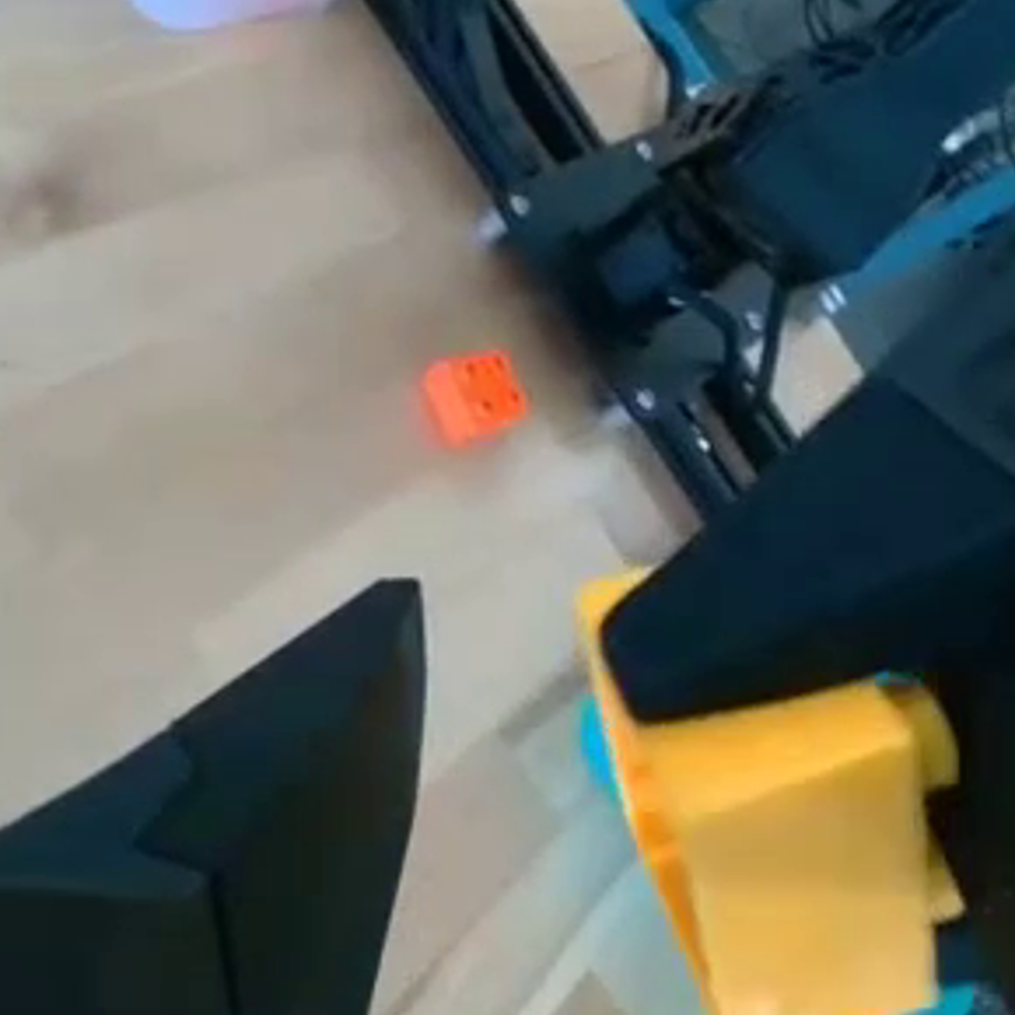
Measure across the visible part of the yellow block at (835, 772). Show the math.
True size ≈ 2.9 cm
Endpoints: (635, 839), (951, 734)
Size in pixels = √((951 − 635)² + (839 − 734)²) = 333 px
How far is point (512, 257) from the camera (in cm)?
54.0
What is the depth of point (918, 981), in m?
0.094
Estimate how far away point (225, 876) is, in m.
0.061
